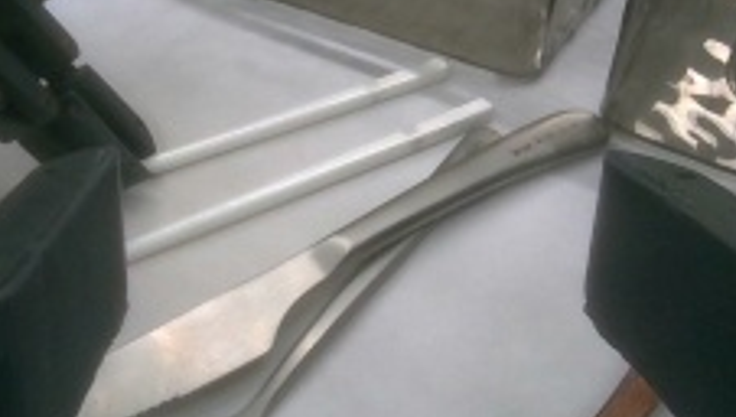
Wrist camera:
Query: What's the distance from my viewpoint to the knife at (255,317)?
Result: 20.7 cm
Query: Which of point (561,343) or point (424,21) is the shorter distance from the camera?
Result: point (561,343)
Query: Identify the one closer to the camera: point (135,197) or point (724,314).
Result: point (724,314)
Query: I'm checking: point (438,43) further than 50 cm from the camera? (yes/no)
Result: no
